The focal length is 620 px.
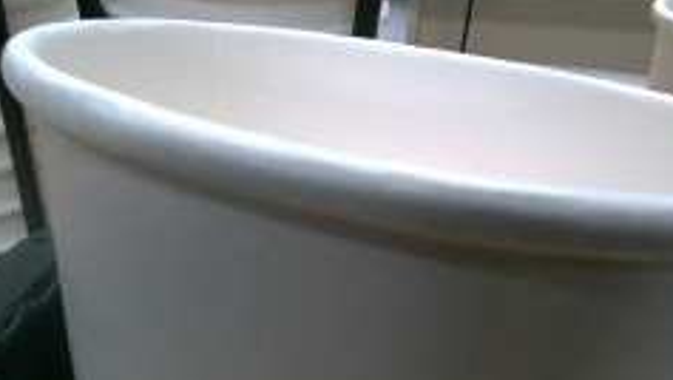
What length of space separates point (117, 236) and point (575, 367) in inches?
1.26

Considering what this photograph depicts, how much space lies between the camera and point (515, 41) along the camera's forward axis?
154.2 cm

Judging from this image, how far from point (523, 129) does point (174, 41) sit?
0.169 ft

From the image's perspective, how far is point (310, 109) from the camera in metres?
0.10

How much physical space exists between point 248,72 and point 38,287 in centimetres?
4.9

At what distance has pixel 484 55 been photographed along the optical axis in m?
1.57

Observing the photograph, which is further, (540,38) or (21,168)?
(540,38)

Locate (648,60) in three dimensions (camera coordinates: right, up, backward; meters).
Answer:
(0.739, 0.305, -1.503)

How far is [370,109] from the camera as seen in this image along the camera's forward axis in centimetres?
9.7

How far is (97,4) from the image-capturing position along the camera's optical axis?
0.17 meters

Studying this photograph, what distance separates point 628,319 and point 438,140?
0.191 ft

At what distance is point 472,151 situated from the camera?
0.305 feet

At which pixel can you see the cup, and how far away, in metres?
(393,344), 0.038 metres

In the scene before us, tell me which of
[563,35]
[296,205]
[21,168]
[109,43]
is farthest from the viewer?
[563,35]

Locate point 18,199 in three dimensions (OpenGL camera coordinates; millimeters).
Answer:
(-107, -3, -203)

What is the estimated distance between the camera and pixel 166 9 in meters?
0.16

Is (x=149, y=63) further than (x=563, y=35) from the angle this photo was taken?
No

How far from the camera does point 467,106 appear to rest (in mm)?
94
